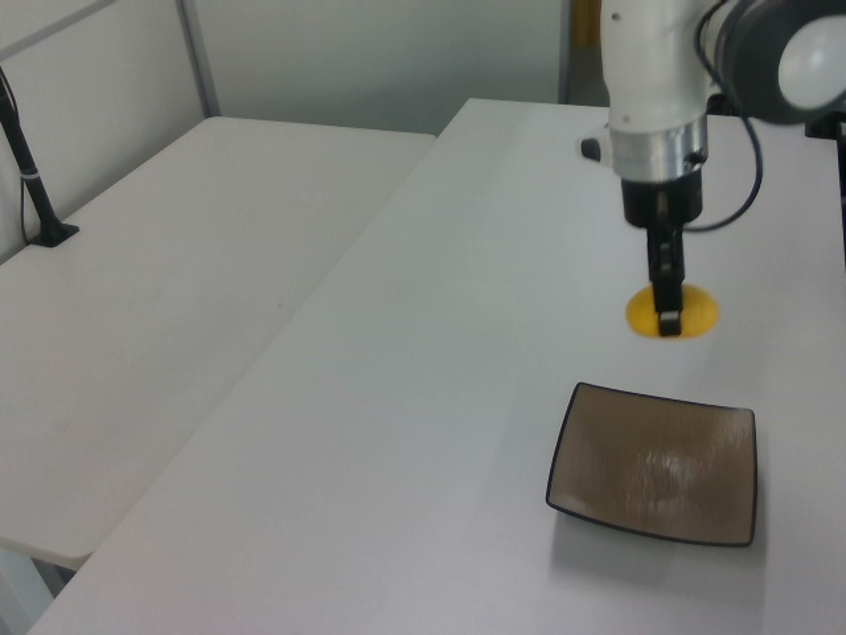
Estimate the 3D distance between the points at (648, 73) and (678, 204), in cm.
13.4
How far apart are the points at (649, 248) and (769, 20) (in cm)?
25.4
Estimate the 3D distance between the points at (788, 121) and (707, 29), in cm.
11.4
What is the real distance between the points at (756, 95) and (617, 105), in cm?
13.2
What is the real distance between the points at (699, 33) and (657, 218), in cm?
17.0
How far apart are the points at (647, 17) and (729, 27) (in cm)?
6.7
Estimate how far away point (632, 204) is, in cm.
78.6
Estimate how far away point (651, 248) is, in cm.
81.2
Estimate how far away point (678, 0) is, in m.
0.670
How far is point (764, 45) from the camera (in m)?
0.619
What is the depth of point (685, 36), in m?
0.683
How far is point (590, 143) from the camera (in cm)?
80.6
